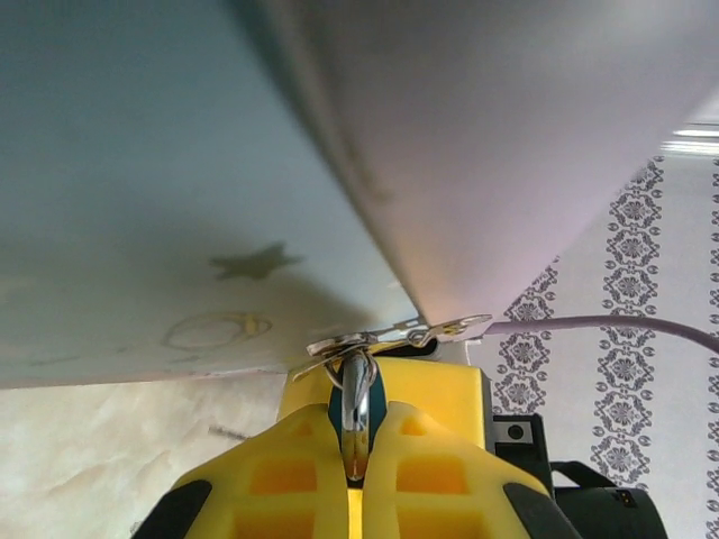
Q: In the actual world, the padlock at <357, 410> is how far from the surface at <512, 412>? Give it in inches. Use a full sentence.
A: The Euclidean distance from the padlock at <357, 410> to the surface at <512, 412> measures 24.4in.
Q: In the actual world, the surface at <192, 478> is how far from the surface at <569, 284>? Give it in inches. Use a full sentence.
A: The Euclidean distance from the surface at <192, 478> to the surface at <569, 284> measures 27.2in.
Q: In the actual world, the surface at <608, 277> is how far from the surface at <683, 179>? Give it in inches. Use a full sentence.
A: The Euclidean distance from the surface at <608, 277> to the surface at <683, 179> measures 7.6in.
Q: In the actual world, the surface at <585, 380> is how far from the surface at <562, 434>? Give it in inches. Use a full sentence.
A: The Euclidean distance from the surface at <585, 380> to the surface at <562, 434> measures 3.3in.
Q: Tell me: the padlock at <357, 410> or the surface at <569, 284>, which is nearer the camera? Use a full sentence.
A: Out of the padlock at <357, 410> and the surface at <569, 284>, closest to the camera is the padlock at <357, 410>.
